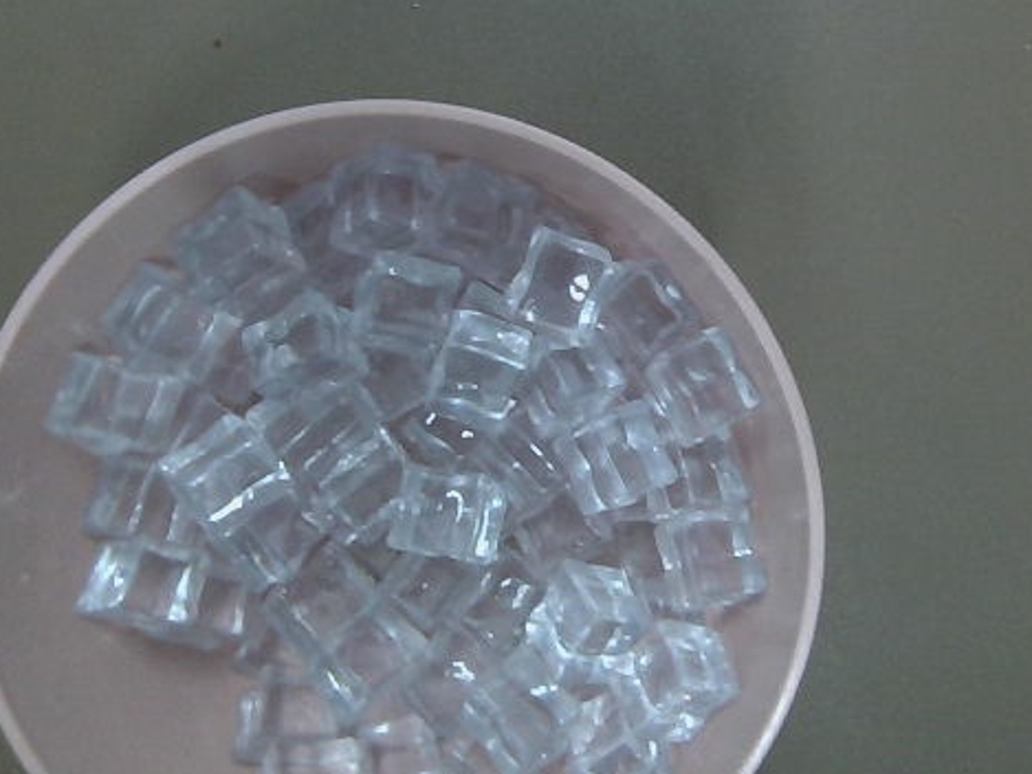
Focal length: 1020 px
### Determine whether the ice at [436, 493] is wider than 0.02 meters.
yes

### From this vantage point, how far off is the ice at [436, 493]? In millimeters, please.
280

